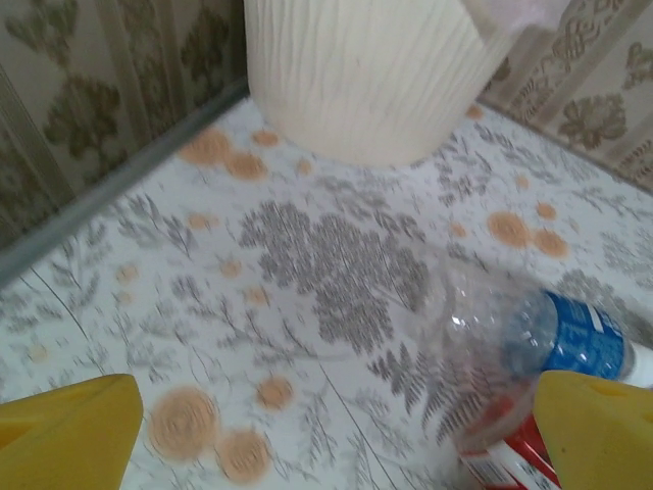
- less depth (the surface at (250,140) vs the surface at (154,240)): the surface at (154,240)
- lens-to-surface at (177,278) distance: 28 cm
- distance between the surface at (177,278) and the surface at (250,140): 15 cm
